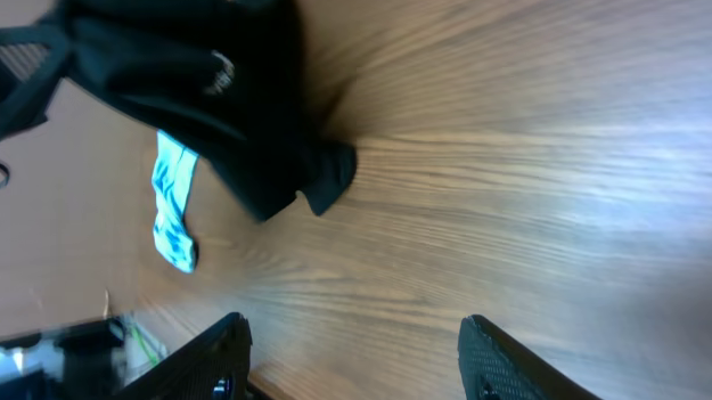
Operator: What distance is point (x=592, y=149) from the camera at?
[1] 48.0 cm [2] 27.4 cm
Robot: [2]
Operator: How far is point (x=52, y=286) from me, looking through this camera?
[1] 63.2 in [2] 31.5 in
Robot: [2]
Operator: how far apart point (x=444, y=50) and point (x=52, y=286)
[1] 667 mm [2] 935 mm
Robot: [2]
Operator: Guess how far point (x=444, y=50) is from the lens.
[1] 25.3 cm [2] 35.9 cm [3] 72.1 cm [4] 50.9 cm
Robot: [2]
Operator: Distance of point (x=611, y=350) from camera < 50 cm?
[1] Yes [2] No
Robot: [1]
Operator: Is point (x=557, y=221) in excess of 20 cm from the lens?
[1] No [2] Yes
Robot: [2]
